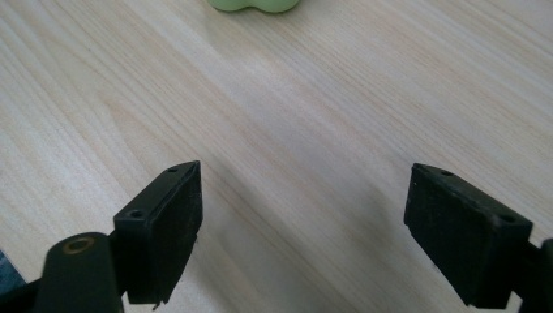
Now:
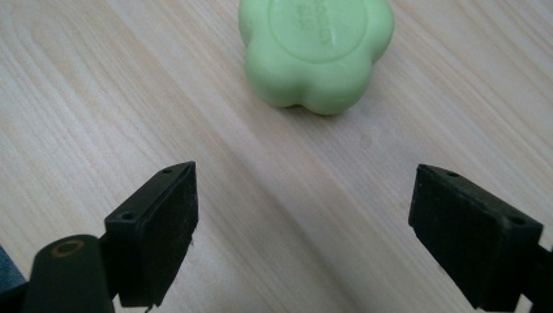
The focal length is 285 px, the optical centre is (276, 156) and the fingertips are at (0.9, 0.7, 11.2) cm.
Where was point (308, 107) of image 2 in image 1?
[259, 7]
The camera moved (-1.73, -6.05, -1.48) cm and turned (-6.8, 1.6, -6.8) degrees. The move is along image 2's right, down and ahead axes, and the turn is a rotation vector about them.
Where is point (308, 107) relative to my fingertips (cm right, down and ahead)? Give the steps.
Same point in image 1: (259, 7)
Lens distortion: small
Without the rotation = (259, 7) rotated by (6.8, -1.6, 6.8) degrees = (271, -41)
Parallax in y = -41 - 107 = -148 px
Pixels from centre = -41 - 156 = -197 px
Depth = (focal length * move down - pixels from centre * move ahead) / parallax = (285 * (-6.05) - (-197) * (-1.48)) / (-148) = (-1724.25 - 291.56) / (-148) = -2015.81 / (-148) = 13.6 cm
Right of the camera = (x - centre x) * depth / focal length = (308 - 276) * 13.6 / 285 = 1.5 cm
Down from the camera = (y - centre y) * depth / focal length = (107 - 156) * 13.6 / 285 = -2.3 cm
Offset = (right, down, depth) - fingertips = (1.5, -2.3, 13.6) - (0.9, 0.7, 11.2) = (0.6, -3.0, 2.4) cm
Would the fingertips close on that exact spot? no
